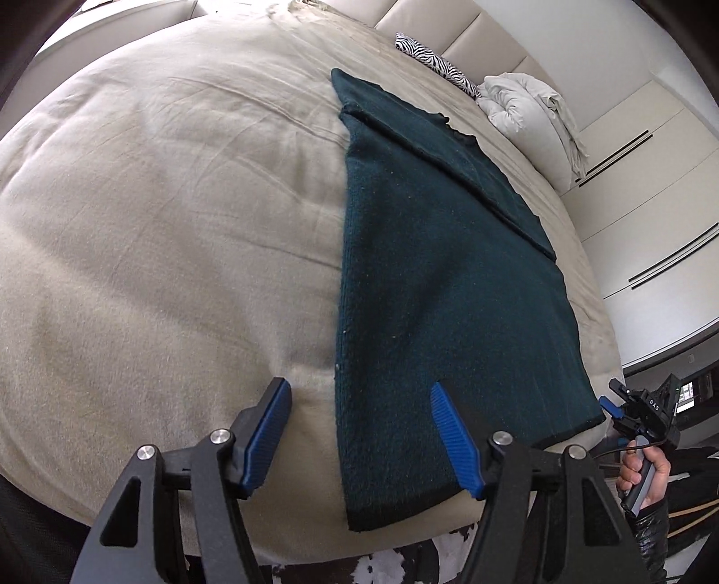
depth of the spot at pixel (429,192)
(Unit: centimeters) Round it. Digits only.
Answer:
25
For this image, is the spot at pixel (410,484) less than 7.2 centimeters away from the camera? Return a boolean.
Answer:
False
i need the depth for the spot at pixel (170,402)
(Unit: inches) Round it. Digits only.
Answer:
3
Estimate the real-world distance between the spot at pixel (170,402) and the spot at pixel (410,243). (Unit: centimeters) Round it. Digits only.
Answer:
18
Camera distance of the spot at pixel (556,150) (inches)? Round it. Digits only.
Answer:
36
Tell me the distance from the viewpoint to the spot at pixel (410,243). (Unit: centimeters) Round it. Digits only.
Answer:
20
